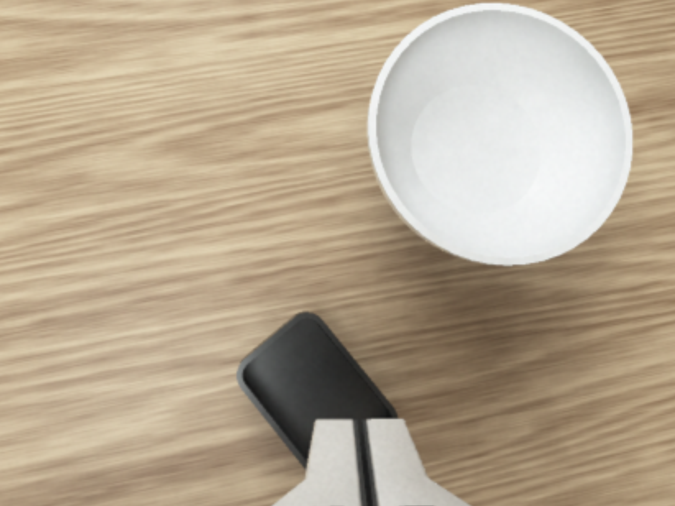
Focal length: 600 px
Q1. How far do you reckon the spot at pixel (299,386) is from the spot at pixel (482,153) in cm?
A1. 17.1 centimetres

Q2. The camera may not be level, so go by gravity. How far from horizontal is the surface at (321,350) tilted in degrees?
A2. 0 deg

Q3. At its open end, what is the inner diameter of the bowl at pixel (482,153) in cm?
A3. 13.4 centimetres

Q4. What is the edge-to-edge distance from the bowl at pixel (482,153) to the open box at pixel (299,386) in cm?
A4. 6.7 centimetres

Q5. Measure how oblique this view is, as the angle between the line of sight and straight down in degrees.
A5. 7 deg

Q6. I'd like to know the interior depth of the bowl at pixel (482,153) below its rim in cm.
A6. 4.0 centimetres

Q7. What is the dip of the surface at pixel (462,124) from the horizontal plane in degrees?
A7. 0 deg

